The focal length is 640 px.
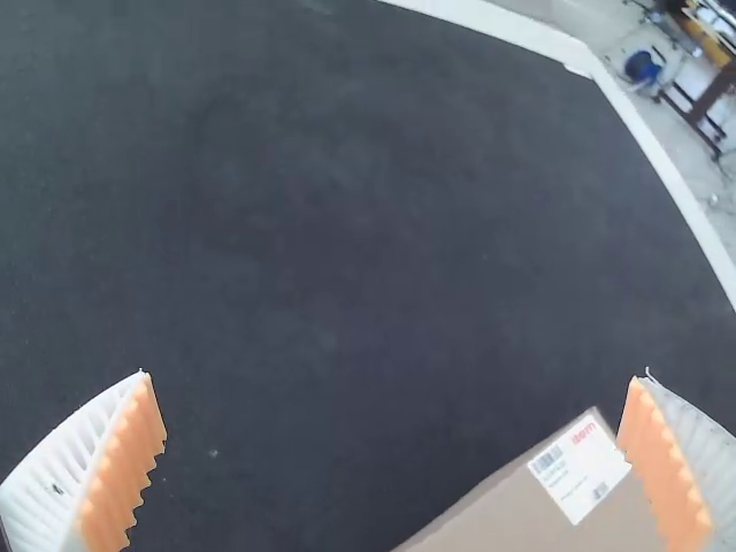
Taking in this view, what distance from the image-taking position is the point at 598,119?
0.927 m

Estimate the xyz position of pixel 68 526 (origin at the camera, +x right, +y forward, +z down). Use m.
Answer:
(-0.052, 0.081, 0.038)

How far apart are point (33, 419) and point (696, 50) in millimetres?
4316

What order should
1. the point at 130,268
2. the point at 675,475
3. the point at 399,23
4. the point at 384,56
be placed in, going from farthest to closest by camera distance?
1. the point at 399,23
2. the point at 384,56
3. the point at 130,268
4. the point at 675,475

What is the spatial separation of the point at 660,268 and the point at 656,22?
3.745 metres

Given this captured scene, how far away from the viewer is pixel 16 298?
0.326m

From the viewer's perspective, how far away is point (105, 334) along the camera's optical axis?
0.347 m

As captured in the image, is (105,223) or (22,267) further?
(105,223)

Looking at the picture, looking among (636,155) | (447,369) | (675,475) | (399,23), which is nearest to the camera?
(675,475)

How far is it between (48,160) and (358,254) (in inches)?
10.10

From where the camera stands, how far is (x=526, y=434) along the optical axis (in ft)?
1.501

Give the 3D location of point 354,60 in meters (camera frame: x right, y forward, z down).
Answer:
(-0.047, 0.673, -0.255)

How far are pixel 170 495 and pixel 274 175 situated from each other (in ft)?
0.913

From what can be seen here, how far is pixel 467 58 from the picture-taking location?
32.51 inches

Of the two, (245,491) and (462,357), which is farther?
(462,357)

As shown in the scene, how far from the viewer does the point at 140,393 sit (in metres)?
0.117

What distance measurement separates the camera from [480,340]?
49.5 cm

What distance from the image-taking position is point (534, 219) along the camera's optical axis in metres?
0.642

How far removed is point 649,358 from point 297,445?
0.389m

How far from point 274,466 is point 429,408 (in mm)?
124

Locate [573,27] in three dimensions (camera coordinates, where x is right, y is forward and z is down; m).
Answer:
(1.208, 3.859, -1.781)

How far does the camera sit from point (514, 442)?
44.7cm

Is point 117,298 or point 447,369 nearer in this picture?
point 117,298
